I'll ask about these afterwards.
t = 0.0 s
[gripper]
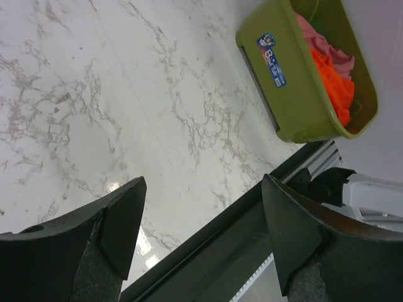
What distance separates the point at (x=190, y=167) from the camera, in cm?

47.5

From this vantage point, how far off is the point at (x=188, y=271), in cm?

42.9

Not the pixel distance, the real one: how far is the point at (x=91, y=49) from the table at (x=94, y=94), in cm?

7.8

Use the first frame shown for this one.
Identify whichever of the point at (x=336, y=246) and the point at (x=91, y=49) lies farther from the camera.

point at (x=91, y=49)

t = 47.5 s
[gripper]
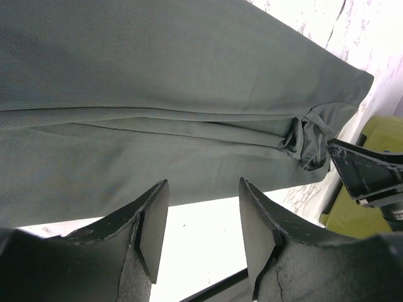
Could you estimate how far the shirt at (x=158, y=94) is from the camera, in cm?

21.4

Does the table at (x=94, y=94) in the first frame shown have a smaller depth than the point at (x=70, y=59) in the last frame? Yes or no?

No.

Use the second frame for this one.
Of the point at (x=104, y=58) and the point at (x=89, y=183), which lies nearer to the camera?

point at (x=104, y=58)

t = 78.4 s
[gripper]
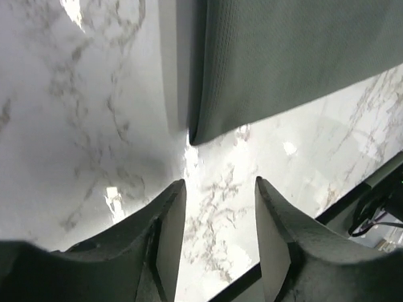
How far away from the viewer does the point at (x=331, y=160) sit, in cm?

28.0

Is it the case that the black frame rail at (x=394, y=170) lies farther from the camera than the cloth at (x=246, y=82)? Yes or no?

Yes.

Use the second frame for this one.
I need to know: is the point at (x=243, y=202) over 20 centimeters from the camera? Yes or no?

No.

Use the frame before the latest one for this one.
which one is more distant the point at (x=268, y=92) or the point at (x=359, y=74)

point at (x=359, y=74)

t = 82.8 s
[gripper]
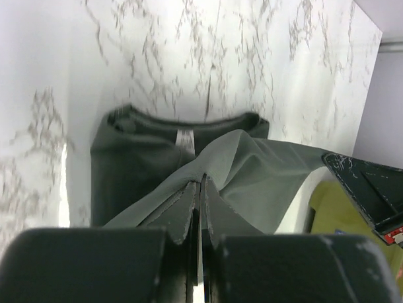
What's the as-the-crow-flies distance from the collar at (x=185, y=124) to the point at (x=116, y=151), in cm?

7.6

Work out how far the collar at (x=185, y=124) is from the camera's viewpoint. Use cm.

26.5

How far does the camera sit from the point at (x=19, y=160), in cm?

17.6

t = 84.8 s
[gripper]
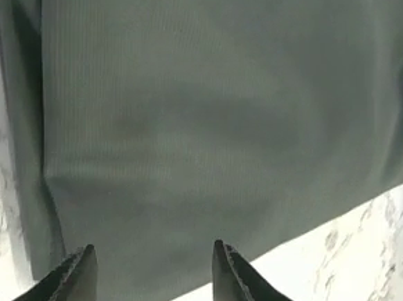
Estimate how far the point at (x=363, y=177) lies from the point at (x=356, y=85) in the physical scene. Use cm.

5.1

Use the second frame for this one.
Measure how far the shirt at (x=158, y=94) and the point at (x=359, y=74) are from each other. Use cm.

39.7

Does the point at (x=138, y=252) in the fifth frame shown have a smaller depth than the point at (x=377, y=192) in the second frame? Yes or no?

Yes.

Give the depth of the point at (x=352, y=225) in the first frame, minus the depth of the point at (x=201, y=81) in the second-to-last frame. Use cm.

-18.8

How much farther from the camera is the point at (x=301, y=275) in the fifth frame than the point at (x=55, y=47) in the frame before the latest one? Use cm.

14.8

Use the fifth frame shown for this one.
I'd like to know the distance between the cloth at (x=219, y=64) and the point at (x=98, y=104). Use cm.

5.2

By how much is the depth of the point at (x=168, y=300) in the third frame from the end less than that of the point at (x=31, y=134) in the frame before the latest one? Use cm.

7.5

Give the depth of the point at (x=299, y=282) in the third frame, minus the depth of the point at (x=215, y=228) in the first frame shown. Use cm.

-42.2

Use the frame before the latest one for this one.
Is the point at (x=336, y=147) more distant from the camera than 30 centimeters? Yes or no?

Yes.

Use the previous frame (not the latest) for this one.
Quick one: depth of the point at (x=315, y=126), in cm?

46.5

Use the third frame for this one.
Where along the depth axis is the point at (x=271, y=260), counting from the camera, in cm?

9.6

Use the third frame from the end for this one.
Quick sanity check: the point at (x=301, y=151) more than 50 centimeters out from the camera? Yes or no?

No.

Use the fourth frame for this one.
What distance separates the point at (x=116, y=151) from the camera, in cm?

22.1

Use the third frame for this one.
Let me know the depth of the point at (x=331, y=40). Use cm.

16.5

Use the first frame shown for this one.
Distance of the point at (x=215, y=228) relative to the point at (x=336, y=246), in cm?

43.6

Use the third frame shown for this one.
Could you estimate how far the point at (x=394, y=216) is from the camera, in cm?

51.9

